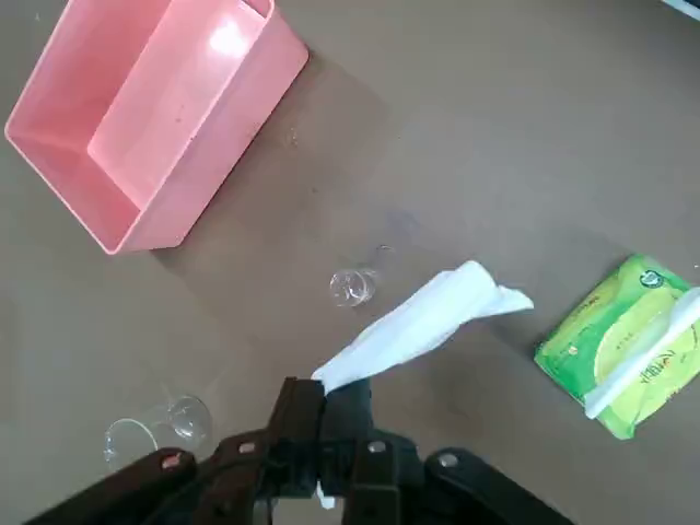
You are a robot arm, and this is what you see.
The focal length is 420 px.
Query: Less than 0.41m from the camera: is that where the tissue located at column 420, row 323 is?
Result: Yes
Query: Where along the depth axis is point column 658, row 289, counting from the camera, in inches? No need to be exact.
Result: I'd estimate 13in.
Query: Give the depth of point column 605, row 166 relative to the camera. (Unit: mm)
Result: The depth is 397mm.
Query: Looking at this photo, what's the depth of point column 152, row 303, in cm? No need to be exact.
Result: Point column 152, row 303 sits about 58cm away.
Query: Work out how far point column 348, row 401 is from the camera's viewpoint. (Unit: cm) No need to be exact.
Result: Approximately 13cm.
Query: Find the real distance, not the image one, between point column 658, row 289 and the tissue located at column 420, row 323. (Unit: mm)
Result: I get 269mm.
